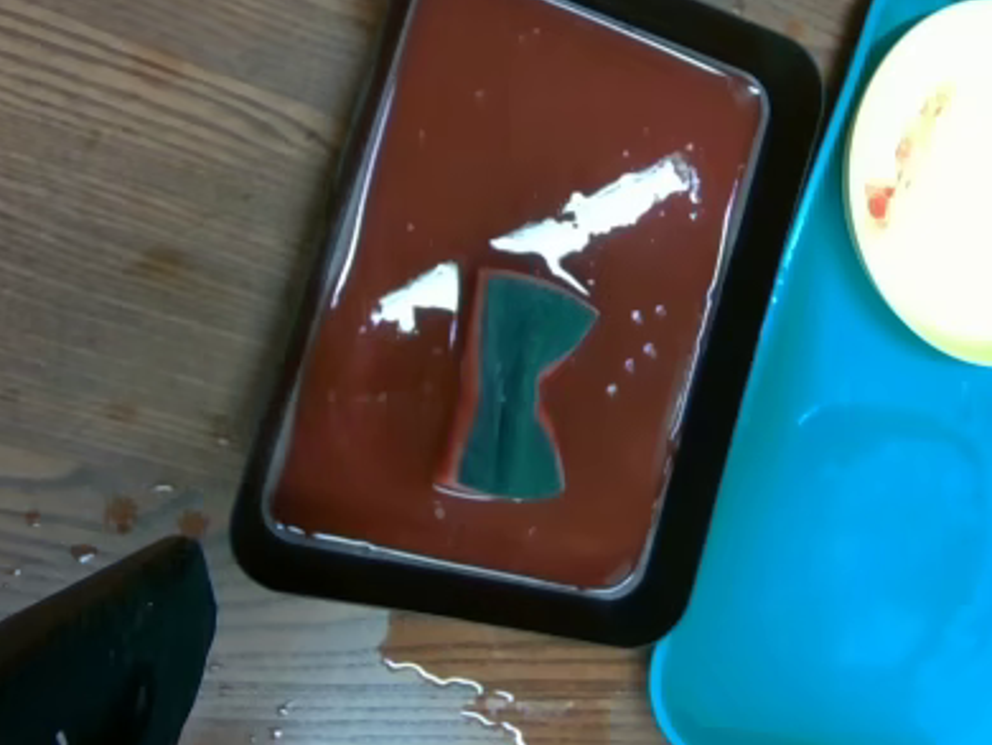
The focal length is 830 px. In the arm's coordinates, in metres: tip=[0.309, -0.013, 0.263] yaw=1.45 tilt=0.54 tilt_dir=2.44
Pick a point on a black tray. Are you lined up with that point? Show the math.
Black tray: pixel (344, 316)
Going straight down, the gripper lands at: (412, 364)
Offset right in the image ≈ -0.028 m
Offset up in the image ≈ 0.021 m
Image right, in the arm's axes = (cos(yaw), sin(yaw)) = (cos(1.45), sin(1.45)) = (0.121, 0.993)
Image up, in the arm's axes = (-sin(yaw), cos(yaw)) = (-0.993, 0.121)
Move = offset right × image right + offset up × image up = -0.028 × (0.121, 0.993) + 0.021 × (-0.993, 0.121) = (-0.024, -0.025) m
Target = tip + move = (0.309, -0.013) + (-0.024, -0.025) = (0.285, -0.038) m
Distance to move = √((-0.024)² + (-0.025)²) = 0.035 m
Lined up (within 0.02 m)? 0.035 ≥ 0.02, so no
